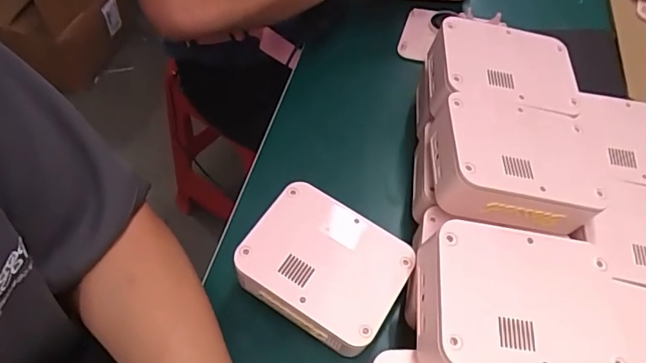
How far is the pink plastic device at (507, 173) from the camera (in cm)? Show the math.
Edge pixels: (430, 150), (599, 180)
Real span ≈ 14.1 cm
Apparent span = √((599 − 430)² + (180 − 150)²) = 172 px
Focal length ≈ 490 px
Distance = focal length × real span / apparent span = 490 × 14.1 / 172 = 40.2 cm
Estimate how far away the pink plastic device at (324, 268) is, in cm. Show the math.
Edge pixels: (257, 221), (390, 310)
Real span ≈ 13.4 cm
Apparent span = √((390 − 257)² + (310 − 221)²) = 160 px
Distance = focal length × real span / apparent span = 490 × 13.4 / 160 = 41.0 cm
